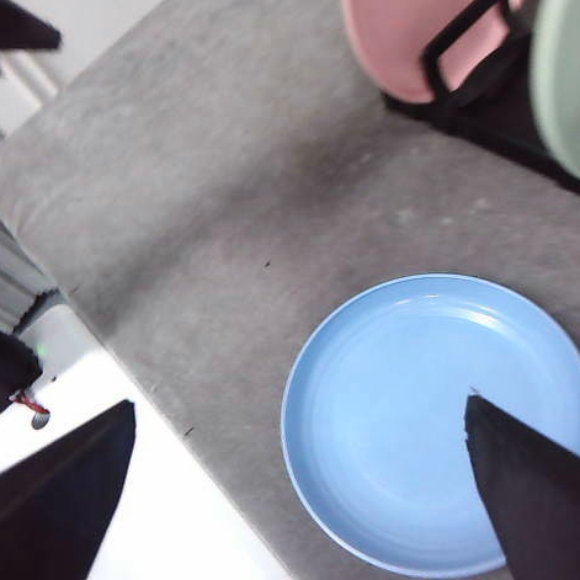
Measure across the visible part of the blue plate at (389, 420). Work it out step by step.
Physical size ≈ 20.0 cm
Opposite edges: (330, 537), (535, 304)
Size in the image = √((535 - 330)² + (537 - 304)²) = 310 px
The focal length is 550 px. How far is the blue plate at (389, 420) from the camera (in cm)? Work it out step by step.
Depth = focal length × physical size / size in the image = 550 × 20.0 / 310 = 35.5 cm
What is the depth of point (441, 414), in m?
0.373
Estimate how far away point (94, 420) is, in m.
0.110
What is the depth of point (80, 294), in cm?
56.6
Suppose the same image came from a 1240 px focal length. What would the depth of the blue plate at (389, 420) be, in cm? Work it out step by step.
Depth = focal length × physical size / size in the image = 1240 × 20.0 / 310 = 80.0 cm
